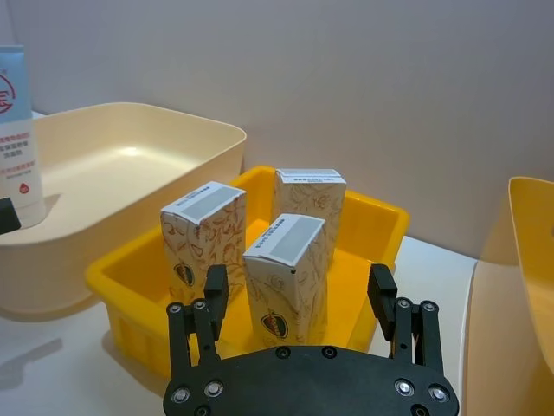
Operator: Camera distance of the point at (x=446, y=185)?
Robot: About 16.0 inches
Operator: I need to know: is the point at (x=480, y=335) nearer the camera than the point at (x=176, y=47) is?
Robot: Yes
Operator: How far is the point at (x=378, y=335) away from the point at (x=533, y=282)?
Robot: About 8.3 inches
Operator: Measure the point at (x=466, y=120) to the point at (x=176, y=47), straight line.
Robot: About 15.7 inches
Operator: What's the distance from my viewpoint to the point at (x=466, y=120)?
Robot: About 14.5 inches
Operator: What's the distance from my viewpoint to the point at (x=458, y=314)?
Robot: About 13.1 inches
